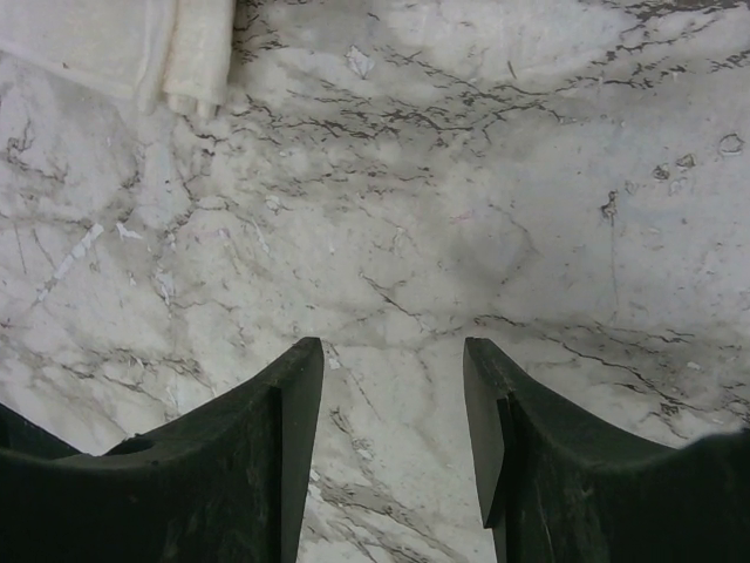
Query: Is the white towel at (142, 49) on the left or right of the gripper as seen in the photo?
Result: left
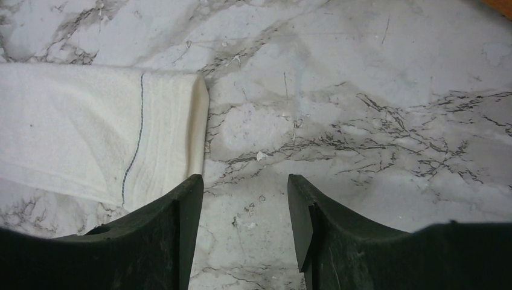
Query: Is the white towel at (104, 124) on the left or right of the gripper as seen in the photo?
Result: left
